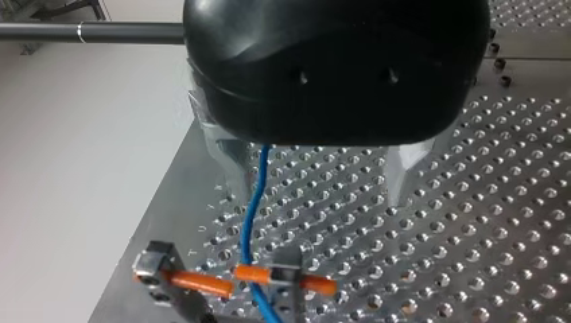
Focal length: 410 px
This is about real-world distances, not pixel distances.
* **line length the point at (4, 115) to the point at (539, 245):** 1.94 m
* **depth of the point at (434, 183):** 0.31 m
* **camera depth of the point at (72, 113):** 1.63 m
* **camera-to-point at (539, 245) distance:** 0.27 m
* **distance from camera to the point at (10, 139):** 1.56 m
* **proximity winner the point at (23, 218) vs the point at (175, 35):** the point at (175, 35)
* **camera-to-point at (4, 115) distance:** 1.66 m
